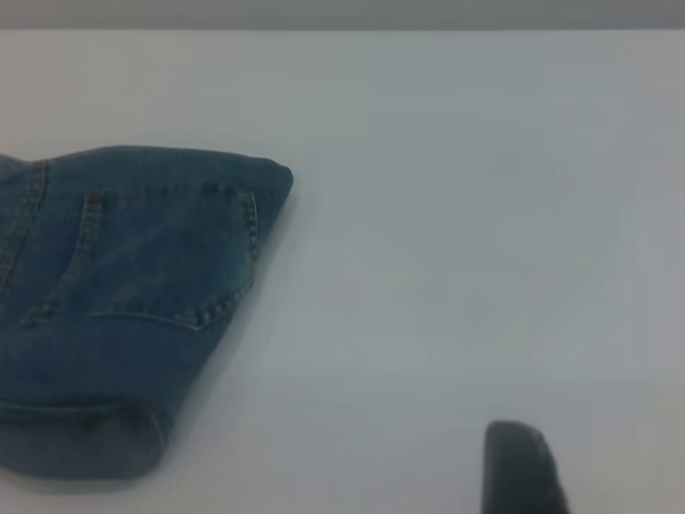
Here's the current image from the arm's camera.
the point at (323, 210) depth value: 582 millimetres
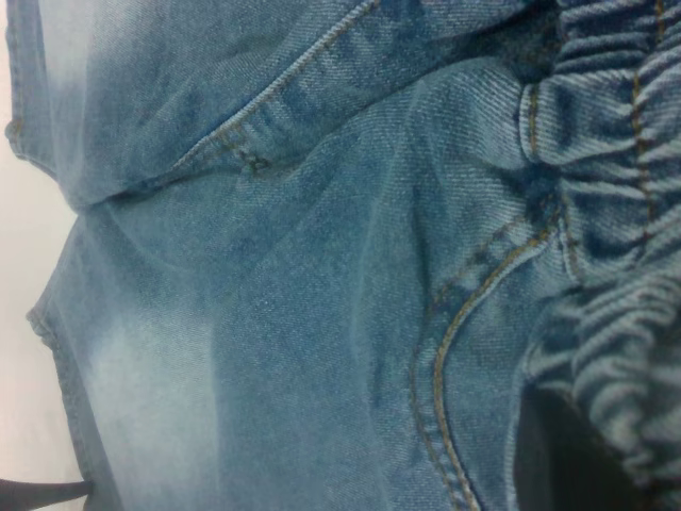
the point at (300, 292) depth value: 222 millimetres
